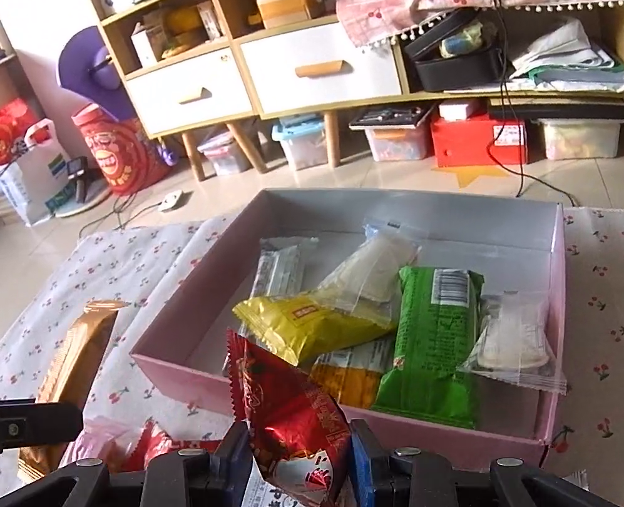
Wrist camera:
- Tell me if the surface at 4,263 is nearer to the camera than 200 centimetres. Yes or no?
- yes
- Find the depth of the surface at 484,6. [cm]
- Its depth is about 84 centimetres.
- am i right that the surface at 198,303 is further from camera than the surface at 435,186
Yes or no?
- no
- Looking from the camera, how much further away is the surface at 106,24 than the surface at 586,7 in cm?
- Approximately 37 centimetres.
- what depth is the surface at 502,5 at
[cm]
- 82 centimetres, roughly.
